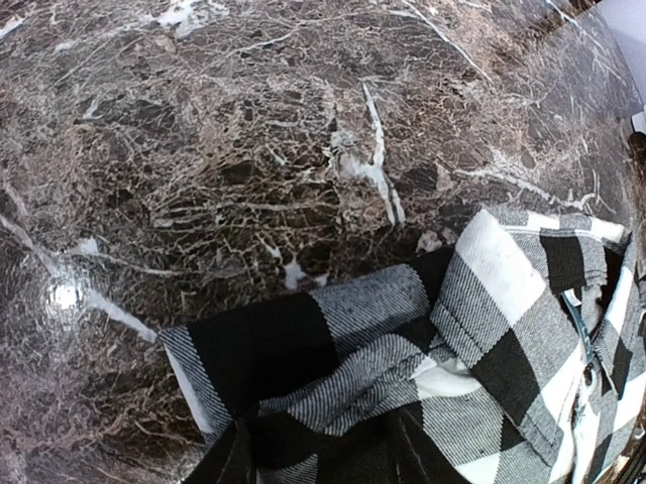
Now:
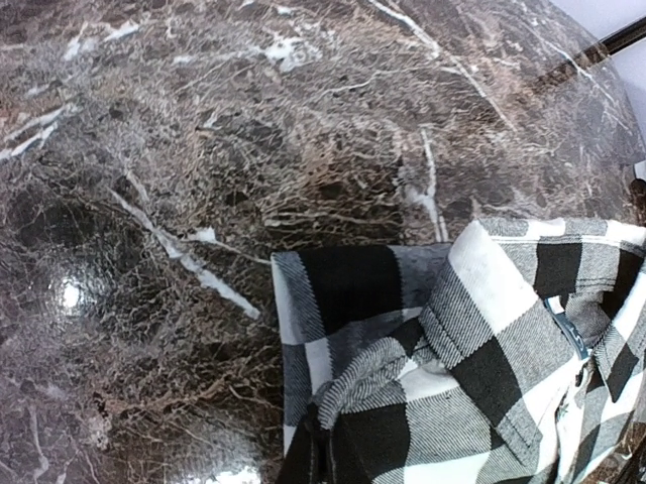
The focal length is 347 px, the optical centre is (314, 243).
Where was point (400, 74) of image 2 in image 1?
[333, 21]
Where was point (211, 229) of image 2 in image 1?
[93, 239]
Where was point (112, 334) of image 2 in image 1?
[9, 367]
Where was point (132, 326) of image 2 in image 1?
[25, 357]
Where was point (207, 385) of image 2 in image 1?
[110, 420]
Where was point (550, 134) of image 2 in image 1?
[534, 83]
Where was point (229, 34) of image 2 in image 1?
[118, 7]
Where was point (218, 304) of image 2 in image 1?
[108, 327]
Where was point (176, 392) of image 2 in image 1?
[79, 428]
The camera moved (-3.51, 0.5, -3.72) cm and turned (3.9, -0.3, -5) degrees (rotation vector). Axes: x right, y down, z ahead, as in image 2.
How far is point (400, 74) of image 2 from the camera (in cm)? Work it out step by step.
Match in image 1: (333, 21)
Lens distortion: too large to triangulate
Depth by eye ≈ 20.0 cm
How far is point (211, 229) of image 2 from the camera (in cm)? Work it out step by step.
Match in image 1: (93, 239)
Lens distortion: too large to triangulate
Depth by eye ≈ 14.6 cm
